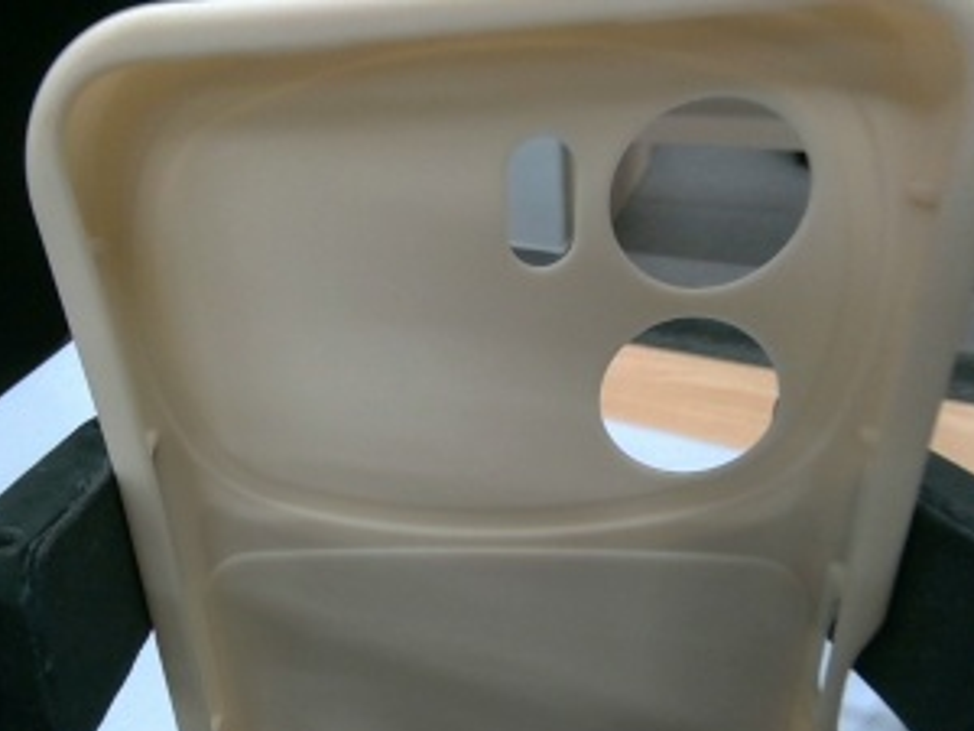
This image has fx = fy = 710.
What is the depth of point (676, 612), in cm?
8.0
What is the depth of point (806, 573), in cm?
7.6
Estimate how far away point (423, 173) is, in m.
0.063
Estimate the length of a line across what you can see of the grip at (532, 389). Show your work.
Physical span ≈ 7.9 cm
Edges: (92, 389), (943, 389)
Apparent span = 943 − 92 = 851 px
